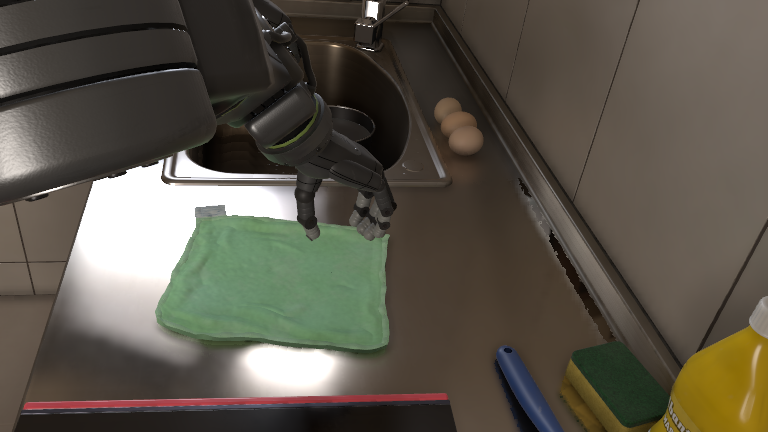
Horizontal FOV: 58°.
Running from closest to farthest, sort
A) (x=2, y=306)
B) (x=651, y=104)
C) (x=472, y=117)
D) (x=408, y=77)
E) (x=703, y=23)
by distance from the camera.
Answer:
(x=703, y=23), (x=651, y=104), (x=472, y=117), (x=408, y=77), (x=2, y=306)

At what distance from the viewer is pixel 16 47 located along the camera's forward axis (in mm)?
183

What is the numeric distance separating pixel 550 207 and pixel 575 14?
0.260 metres

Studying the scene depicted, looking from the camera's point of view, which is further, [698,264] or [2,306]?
[2,306]

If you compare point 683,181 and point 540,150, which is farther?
point 540,150

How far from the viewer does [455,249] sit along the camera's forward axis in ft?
2.863

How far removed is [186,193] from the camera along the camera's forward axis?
905 millimetres

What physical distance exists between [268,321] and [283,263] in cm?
9.8

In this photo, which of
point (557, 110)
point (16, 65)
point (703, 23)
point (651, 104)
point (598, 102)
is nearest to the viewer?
point (16, 65)

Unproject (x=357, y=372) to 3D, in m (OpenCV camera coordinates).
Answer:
(-0.026, 0.156, 0.688)

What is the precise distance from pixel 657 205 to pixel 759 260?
6.17 inches

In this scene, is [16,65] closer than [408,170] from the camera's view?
Yes

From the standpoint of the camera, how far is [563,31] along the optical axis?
0.953 m

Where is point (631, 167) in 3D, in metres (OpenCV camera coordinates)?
(0.282, -0.055, 0.787)

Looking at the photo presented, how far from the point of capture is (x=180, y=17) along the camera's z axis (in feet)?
0.737

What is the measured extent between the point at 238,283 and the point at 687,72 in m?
0.519

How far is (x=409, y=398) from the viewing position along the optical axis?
1.986ft

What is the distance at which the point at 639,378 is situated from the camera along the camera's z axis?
68.2 cm

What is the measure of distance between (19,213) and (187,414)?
4.394 feet

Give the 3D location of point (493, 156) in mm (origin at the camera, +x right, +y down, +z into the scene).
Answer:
(171, -93, 1081)

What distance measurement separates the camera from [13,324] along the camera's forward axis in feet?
5.704

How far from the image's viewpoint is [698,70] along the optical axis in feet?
2.199
